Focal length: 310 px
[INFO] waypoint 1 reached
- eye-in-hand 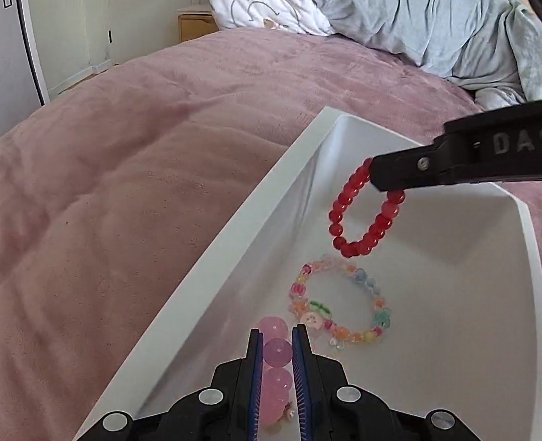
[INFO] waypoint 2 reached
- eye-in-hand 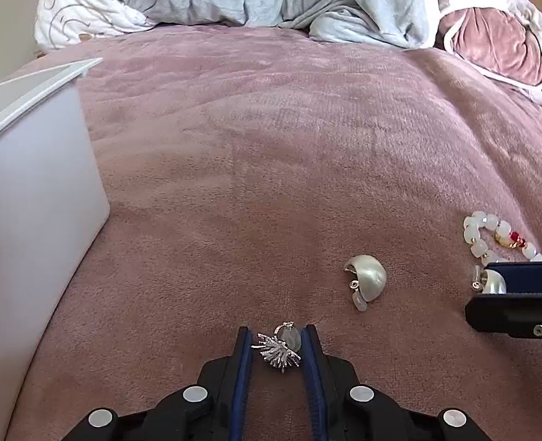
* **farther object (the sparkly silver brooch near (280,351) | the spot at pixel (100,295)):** The spot at pixel (100,295).
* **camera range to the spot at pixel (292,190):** 0.19 meters.
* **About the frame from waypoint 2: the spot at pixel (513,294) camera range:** 0.10 meters.
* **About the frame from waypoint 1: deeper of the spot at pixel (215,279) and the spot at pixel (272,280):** The spot at pixel (272,280).
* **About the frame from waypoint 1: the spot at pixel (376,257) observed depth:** 0.26 meters.
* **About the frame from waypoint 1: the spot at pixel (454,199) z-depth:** 0.22 meters.
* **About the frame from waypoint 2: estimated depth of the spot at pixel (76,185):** 0.14 meters.
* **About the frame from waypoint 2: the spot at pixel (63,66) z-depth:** 0.12 meters.
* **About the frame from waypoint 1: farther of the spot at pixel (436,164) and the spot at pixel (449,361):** The spot at pixel (449,361).
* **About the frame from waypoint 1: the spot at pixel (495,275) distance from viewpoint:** 0.18 meters.
